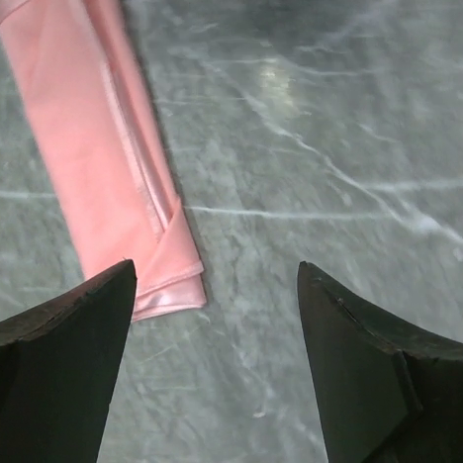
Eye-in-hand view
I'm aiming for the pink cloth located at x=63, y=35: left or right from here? Left.
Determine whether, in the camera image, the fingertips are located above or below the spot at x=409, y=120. Below.
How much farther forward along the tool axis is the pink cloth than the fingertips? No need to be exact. Around 7 in.
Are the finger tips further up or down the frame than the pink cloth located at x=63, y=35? Down.
